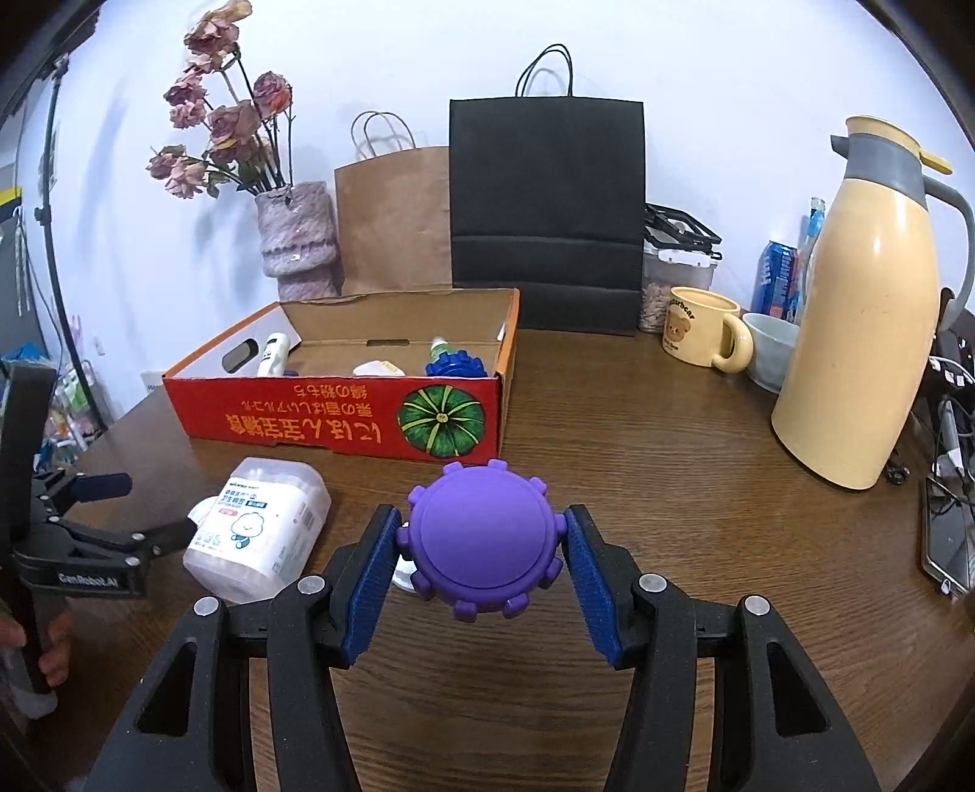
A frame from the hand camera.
So between the purple ridged cap at pixel column 482, row 534 and the yellow mug, which one is the smaller item in reality? the purple ridged cap
To place the purple ridged cap at pixel column 482, row 534 at the yellow mug, would a person move it down or up in the picture? up
In camera depth, does carrying the yellow mug to the box at pixel column 414, row 416 take it farther from the lens or closer to the lens? closer
From the camera's view, to reach the yellow mug, which way must the box at pixel column 414, row 416 travel horizontally? right
Thinking about the purple ridged cap at pixel column 482, row 534, would the yellow mug need to go farther away from the camera or closer to the camera to end up in the same spot? closer
Which side of the purple ridged cap at pixel column 482, row 534 is the yellow mug on in the image, left or right? right
